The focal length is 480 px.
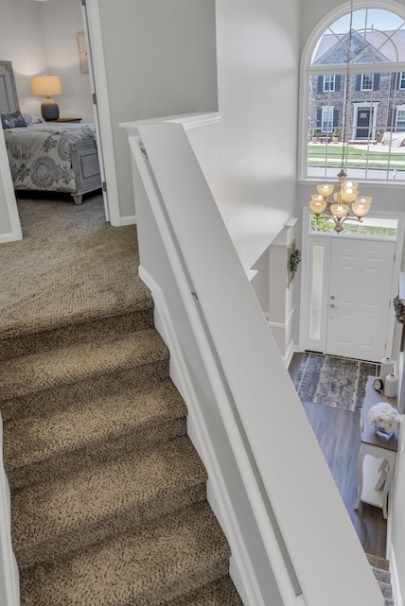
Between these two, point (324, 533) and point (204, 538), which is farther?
point (204, 538)

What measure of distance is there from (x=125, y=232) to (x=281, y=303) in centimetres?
328

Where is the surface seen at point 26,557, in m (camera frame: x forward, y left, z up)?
(1.87, 0.64, -0.91)

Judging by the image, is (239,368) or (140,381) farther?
(140,381)

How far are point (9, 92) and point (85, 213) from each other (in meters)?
3.64

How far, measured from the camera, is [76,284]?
2.76 metres

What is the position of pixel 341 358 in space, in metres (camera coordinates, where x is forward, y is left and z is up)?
(7.00, -2.00, -0.79)

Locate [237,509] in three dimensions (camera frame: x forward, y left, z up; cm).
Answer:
(187, -13, -76)

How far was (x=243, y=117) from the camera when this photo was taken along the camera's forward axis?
388 cm

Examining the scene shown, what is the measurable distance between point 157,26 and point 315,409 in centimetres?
455

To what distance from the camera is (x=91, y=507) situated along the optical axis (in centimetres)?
196

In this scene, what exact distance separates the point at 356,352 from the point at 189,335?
5365mm

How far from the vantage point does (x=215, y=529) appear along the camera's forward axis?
2.00 m

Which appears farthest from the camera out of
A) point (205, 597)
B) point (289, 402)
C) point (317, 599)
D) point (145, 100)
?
point (145, 100)

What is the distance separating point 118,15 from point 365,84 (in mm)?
3782

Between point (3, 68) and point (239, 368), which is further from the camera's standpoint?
point (3, 68)

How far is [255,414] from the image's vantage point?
1.31 meters

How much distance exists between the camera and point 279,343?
664 centimetres

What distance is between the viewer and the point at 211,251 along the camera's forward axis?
1633 mm

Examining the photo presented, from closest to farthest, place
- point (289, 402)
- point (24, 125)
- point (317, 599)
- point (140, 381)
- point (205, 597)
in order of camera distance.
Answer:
1. point (317, 599)
2. point (289, 402)
3. point (205, 597)
4. point (140, 381)
5. point (24, 125)

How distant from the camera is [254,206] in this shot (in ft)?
14.5

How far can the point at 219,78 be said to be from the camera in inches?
129

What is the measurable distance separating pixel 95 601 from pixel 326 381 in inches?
202
